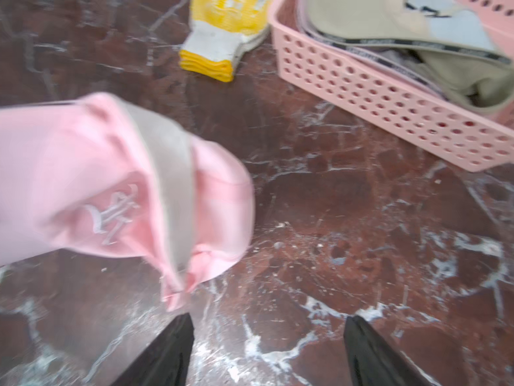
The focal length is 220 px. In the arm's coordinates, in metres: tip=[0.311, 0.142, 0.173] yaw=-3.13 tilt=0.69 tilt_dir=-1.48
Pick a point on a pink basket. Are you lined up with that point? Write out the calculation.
Pink basket: pixel (406, 115)
Spot straight below the gripper: (276, 278)
Gap right in the picture ≈ 0.142 m
Gap up in the picture ≈ 0.164 m
Picture right, in the arm's axes = (cos(yaw), sin(yaw)) = (cos(-3.13), sin(-3.13)) = (-1.000, -0.012)
Picture up, in the arm's axes = (-sin(yaw), cos(yaw)) = (0.012, -1.000)
Move = gap right × picture right + gap up × picture up = 0.142 × (-1.000, -0.012) + 0.164 × (0.012, -1.000) = (-0.140, -0.166) m
Goal = tip + move = (0.311, 0.142) + (-0.140, -0.166) = (0.171, -0.024) m
Length of the move = √((-0.140)² + (-0.166)²) = 0.217 m
Lined up (within 0.02 m)? 0.217 ≥ 0.02, so no
